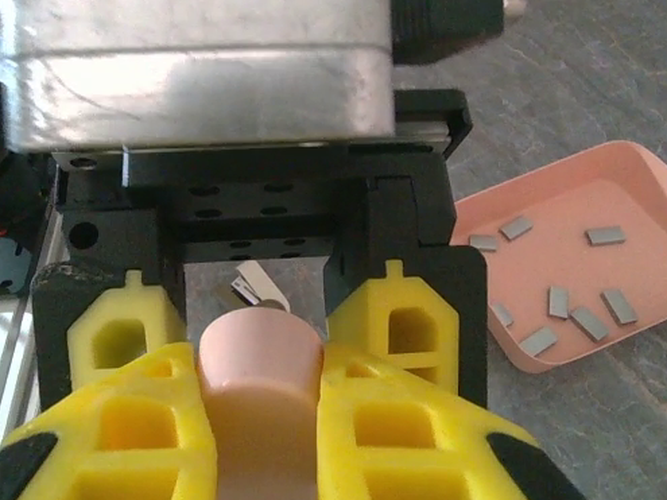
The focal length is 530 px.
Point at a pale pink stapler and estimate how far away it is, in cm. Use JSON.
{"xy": [256, 423], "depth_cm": 6.5}
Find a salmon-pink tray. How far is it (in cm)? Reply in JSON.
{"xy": [567, 262], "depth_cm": 40.4}
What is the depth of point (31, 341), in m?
0.429
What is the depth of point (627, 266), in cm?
39.7
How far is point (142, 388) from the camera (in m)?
0.074
